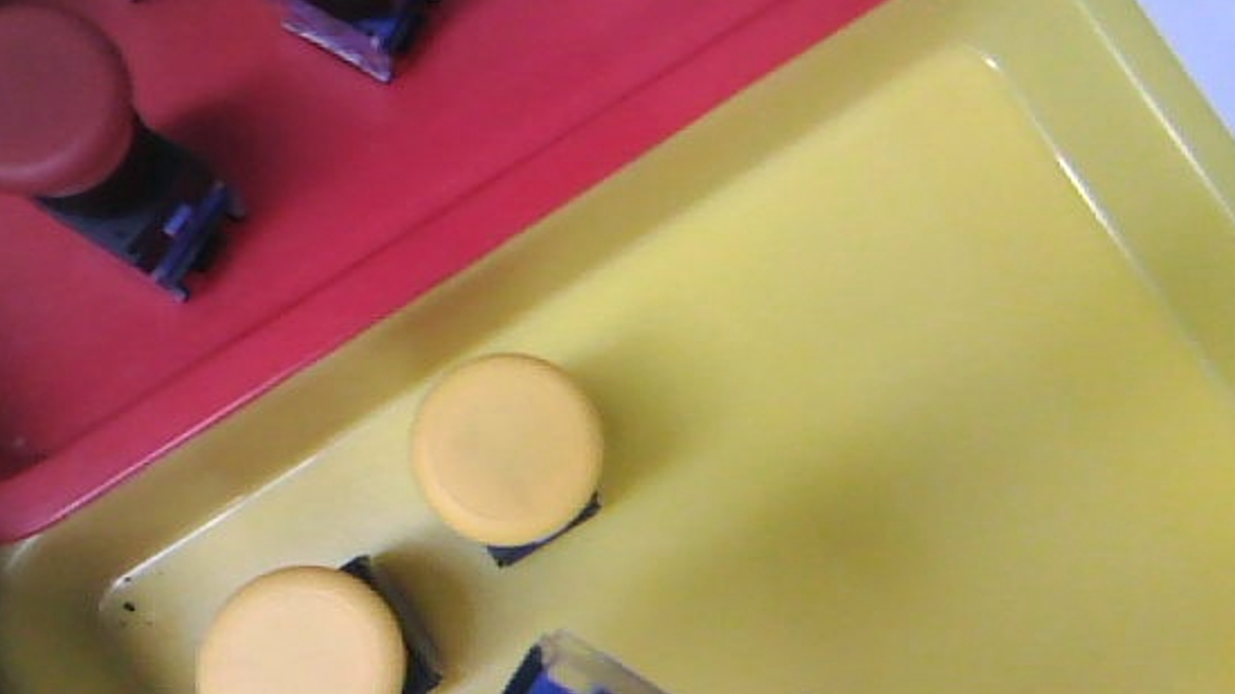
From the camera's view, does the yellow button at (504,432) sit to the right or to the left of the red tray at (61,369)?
Right
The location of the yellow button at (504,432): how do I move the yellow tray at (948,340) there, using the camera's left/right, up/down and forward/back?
Left 11.3 cm, down 3.0 cm, back 8.5 cm
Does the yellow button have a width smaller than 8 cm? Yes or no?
Yes
